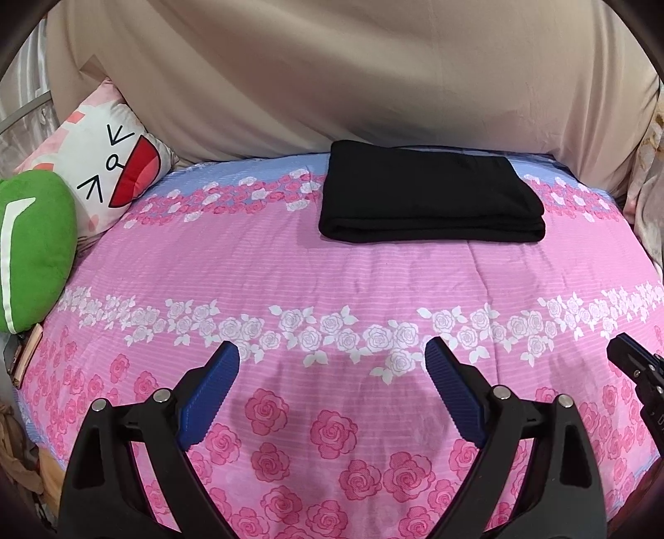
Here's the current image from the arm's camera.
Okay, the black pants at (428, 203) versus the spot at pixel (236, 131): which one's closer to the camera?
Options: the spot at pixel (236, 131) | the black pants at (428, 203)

the black pants at (428, 203)

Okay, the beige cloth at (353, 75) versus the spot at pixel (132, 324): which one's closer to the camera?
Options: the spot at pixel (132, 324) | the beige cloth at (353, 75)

the spot at pixel (132, 324)

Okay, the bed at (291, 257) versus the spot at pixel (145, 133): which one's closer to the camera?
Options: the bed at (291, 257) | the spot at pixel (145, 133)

the bed at (291, 257)

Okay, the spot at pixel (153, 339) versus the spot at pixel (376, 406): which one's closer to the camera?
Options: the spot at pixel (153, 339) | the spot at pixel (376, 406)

the spot at pixel (376, 406)

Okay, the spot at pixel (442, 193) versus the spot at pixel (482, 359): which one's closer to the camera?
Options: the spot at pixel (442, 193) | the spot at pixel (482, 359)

the spot at pixel (482, 359)

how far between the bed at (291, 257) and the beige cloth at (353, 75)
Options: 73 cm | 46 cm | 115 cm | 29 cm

29 cm

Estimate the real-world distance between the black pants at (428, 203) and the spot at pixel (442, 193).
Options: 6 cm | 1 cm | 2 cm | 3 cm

3 cm

